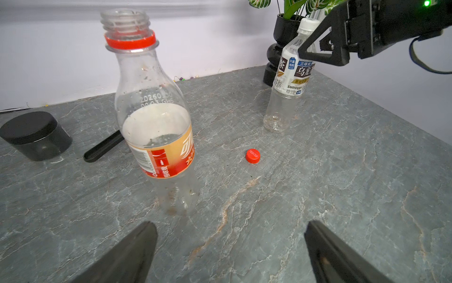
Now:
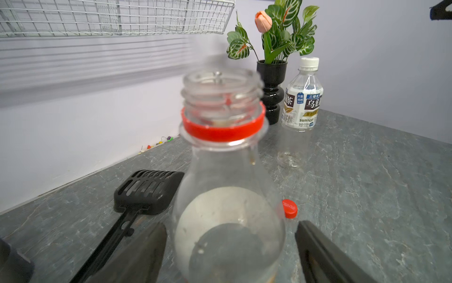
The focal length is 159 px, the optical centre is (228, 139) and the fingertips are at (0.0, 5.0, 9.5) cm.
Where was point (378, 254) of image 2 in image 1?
[306, 204]
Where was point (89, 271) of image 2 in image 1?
[100, 150]
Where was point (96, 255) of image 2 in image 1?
[106, 143]
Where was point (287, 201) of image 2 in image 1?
[254, 150]
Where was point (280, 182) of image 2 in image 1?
[258, 136]
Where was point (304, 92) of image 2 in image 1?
[296, 58]
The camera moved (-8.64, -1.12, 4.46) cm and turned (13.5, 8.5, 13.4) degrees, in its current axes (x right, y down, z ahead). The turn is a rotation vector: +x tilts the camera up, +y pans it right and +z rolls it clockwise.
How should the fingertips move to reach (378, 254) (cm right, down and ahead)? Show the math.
Same point in image 1: (306, 204)
Lens distortion: small
Without the rotation = (306, 204) rotated by (-13.5, -8.5, -13.4) degrees = (303, 227)
Disparity in x = 303 - 378 = -75 px
Pixels from centre = 303 - 228 = 75 px
Depth = (focal length * move right - pixels from centre * move ahead) / disparity = (159 * (-8.64) - 75 * 4.46) / (-75) = (-1373.76 - 334.5) / (-75) = -1708.26 / (-75) = 22.8 cm
Right of the camera: about 21.7 cm
Down from the camera: about 15.6 cm
From the fingertips = (right, down, depth) - fingertips = (21.7, 15.6, 22.8) - (0.0, 5.0, 9.5) = (21.7, 10.6, 13.3) cm
Between the fingers? no
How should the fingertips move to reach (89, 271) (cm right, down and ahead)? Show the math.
Same point in image 1: (100, 150)
Lens distortion: small, but non-square pixels can throw off triangulation
Depth by eye: about 19.2 cm
Right of the camera: about -16.9 cm
Down from the camera: about 15.0 cm
From the fingertips = (right, down, depth) - fingertips = (-16.9, 15.0, 19.2) - (0.0, 5.0, 9.5) = (-16.9, 10.0, 9.7) cm
Between the fingers? no
